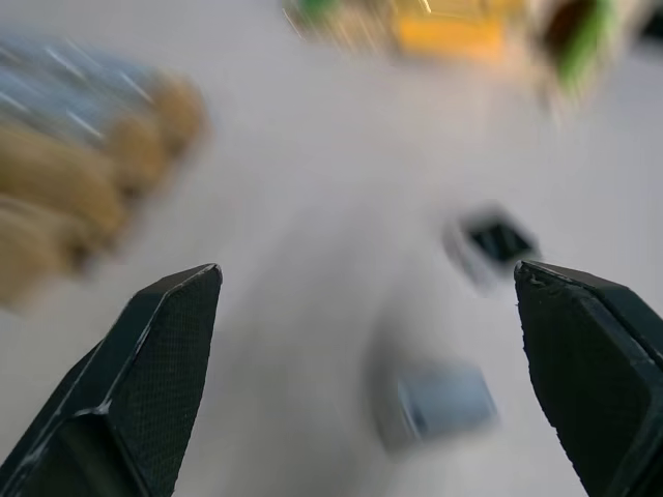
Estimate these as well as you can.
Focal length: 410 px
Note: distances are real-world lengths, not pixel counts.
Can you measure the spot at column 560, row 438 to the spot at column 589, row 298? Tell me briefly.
Best guess: 2.8 cm.
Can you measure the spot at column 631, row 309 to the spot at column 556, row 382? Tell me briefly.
Best guess: 2.1 cm.
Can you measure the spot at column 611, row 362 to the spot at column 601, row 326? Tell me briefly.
Best guess: 0.6 cm.
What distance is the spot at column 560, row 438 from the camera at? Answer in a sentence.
The camera is 7.8 cm from the spot at column 560, row 438.
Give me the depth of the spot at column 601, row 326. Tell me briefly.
Close to 6.7 cm.
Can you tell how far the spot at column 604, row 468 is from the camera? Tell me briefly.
Approximately 6.6 cm.
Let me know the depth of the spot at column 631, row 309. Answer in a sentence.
The spot at column 631, row 309 sits about 6.8 cm away.
